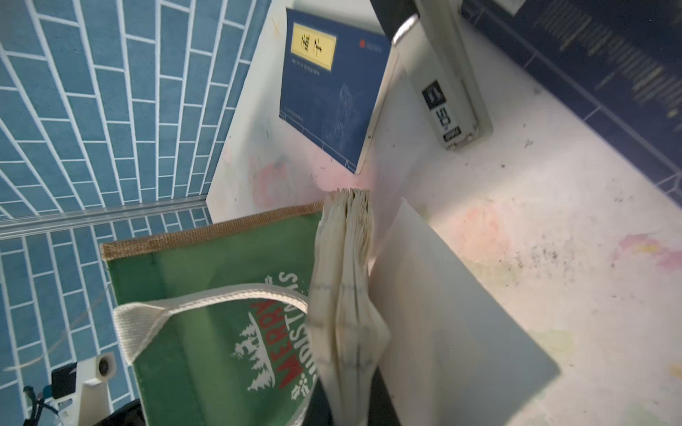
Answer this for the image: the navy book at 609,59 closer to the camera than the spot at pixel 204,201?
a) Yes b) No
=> a
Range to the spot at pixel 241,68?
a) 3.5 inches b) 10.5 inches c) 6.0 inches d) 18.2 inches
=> d
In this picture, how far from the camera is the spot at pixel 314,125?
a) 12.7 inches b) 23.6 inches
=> a
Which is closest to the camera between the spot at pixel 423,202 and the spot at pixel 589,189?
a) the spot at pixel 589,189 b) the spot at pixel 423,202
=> a
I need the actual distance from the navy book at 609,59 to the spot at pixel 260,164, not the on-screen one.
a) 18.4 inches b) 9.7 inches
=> a
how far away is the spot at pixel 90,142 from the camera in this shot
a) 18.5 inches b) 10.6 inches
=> a
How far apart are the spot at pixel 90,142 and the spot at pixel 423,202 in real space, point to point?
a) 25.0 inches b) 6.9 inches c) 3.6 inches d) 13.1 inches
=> a
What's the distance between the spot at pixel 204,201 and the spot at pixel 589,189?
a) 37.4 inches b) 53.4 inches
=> a
